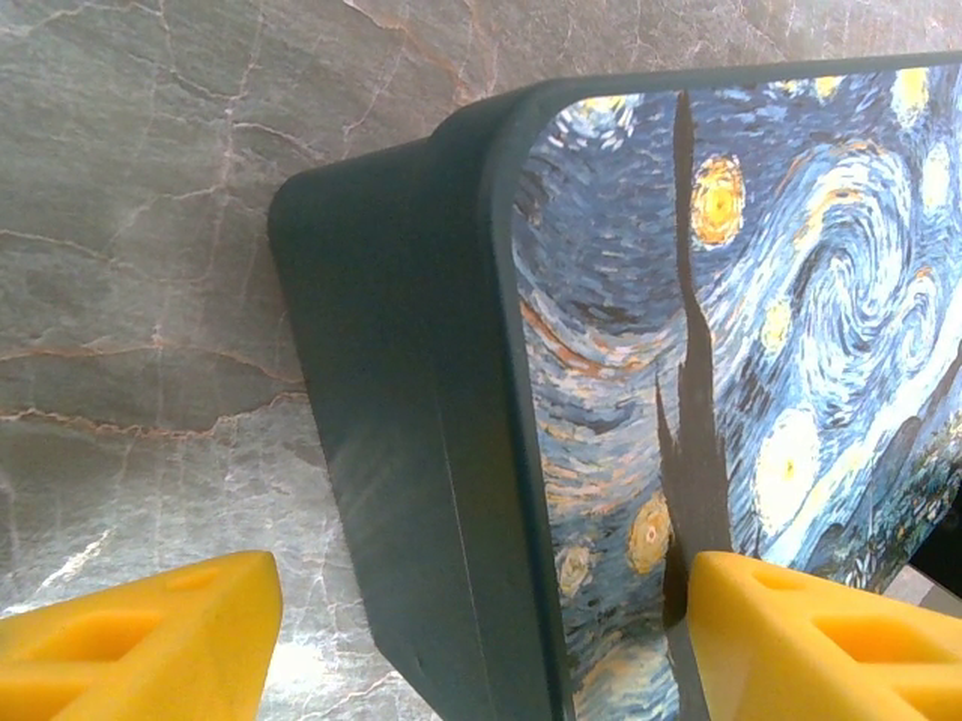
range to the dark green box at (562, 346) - 6.6 cm
